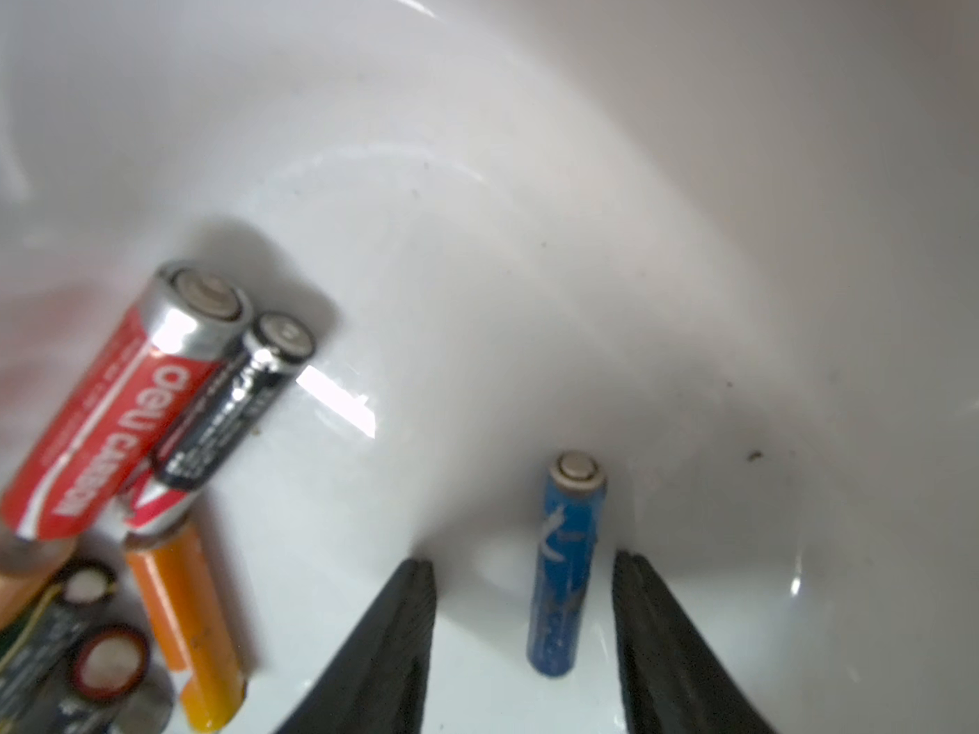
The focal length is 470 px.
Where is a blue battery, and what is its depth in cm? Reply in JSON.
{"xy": [563, 564], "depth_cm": 8.5}
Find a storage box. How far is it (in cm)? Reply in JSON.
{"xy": [734, 225], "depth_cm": 7.9}
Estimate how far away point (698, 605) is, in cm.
10.3
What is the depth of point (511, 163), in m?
0.072
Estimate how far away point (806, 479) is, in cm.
9.5
